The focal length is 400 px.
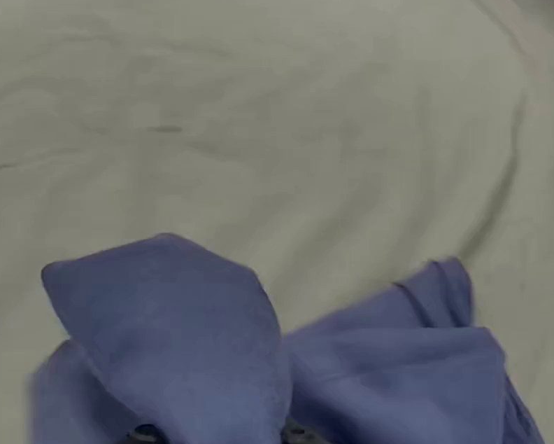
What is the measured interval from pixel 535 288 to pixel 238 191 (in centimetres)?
21.4

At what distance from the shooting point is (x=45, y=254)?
0.230 metres

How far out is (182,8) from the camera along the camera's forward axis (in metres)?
0.386

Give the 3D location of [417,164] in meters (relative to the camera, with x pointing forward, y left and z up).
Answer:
(0.282, -0.104, 0.043)

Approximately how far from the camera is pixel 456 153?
0.291 meters

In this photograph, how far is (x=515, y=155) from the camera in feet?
0.971

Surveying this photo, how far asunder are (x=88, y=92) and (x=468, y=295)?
13.12 inches

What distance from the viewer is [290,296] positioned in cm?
22.5

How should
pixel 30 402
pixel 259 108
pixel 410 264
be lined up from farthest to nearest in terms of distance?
pixel 259 108
pixel 410 264
pixel 30 402

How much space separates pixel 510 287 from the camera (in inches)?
9.25

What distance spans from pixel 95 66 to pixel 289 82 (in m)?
0.183

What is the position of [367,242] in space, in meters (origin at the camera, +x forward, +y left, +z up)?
(0.247, -0.057, -0.013)

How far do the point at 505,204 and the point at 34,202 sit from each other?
346 mm

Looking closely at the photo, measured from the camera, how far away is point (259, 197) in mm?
260

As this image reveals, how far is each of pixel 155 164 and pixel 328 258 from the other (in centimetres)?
13.6

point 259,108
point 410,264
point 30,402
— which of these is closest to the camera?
point 30,402

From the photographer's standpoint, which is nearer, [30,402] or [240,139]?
[30,402]

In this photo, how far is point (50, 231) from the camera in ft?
0.785

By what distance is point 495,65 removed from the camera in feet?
1.184

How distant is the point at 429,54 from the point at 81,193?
34.0 centimetres

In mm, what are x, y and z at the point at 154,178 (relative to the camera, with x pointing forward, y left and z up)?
(265, 84, 30)

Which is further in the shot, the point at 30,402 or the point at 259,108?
the point at 259,108

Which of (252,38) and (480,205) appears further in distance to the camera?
(252,38)
